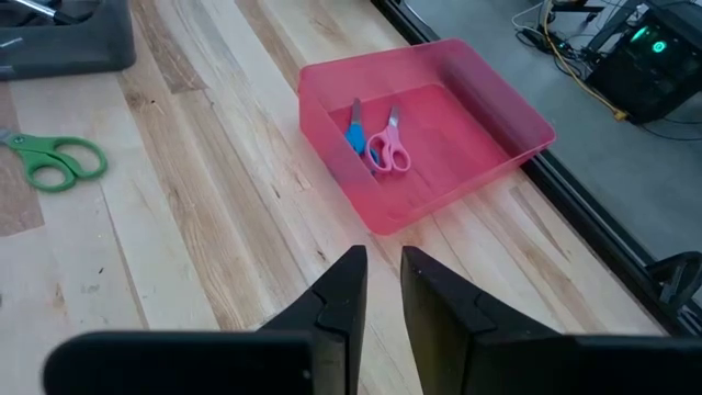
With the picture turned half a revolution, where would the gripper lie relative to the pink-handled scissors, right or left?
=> right
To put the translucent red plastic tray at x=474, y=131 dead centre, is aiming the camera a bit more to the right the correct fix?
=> yes
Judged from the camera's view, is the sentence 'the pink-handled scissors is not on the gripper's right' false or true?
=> false
